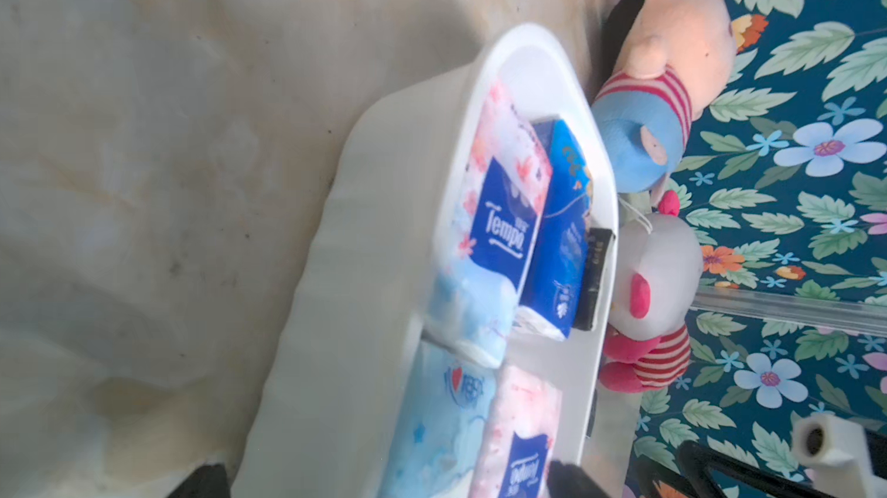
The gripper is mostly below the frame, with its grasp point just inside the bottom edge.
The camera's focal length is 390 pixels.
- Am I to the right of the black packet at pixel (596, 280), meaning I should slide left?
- No
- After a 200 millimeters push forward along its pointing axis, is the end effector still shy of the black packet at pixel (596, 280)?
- No
